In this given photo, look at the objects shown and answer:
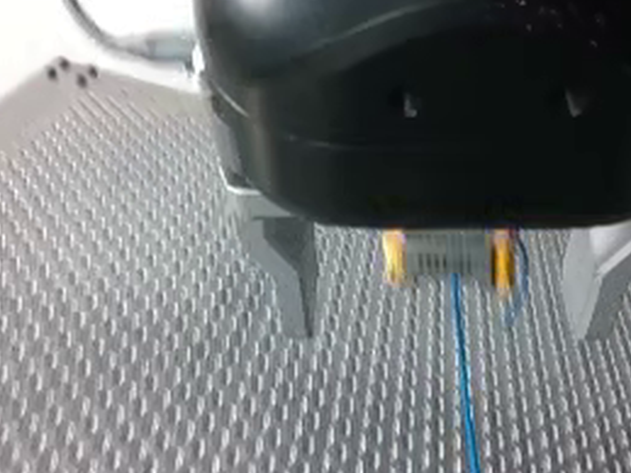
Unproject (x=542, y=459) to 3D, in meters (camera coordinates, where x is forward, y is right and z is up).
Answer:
(0.461, 0.146, -0.144)

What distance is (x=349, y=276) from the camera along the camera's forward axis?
59.3cm

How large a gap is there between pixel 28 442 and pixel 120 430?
0.153ft

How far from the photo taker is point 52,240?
55.9cm

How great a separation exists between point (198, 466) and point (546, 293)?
354 millimetres

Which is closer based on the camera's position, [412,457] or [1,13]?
[412,457]

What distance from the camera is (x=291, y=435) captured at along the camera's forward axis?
1.455 feet

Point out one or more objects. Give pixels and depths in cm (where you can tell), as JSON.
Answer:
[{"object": "cable", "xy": [466, 425]}, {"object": "connector", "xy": [447, 259], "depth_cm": 35.9}]

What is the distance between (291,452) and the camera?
0.432 metres

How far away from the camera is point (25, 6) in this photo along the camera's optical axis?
1.119 m

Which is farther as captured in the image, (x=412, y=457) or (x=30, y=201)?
(x=30, y=201)

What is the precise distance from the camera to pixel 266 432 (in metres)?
0.438

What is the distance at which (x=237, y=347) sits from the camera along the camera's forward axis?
497 mm

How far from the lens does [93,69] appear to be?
82.3 centimetres

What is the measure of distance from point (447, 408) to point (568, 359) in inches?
5.16

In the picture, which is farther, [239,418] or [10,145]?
[10,145]

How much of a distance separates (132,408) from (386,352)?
17.8cm

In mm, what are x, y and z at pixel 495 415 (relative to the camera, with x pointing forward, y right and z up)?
(489, 122, -121)
